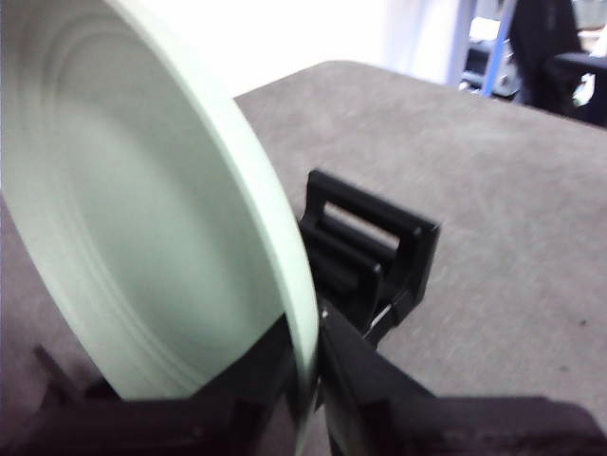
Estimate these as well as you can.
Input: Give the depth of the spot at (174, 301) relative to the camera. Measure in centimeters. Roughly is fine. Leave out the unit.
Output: 18
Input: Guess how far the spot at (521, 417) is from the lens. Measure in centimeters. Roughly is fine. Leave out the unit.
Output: 5
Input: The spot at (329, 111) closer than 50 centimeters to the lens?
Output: No.
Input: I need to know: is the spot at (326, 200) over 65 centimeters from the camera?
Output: No.
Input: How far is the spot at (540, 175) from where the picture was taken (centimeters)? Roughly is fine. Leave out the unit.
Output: 51
